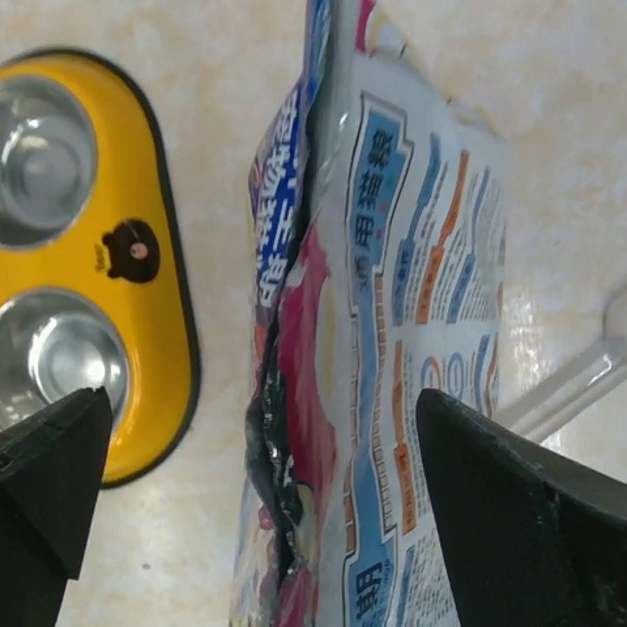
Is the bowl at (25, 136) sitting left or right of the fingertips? left
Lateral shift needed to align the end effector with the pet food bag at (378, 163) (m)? right: 0.036 metres
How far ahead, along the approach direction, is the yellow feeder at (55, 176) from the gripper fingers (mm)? 324 millimetres
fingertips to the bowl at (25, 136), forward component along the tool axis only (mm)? 352 millimetres
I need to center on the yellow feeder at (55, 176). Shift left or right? left
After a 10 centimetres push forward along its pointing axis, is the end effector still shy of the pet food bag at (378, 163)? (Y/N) N
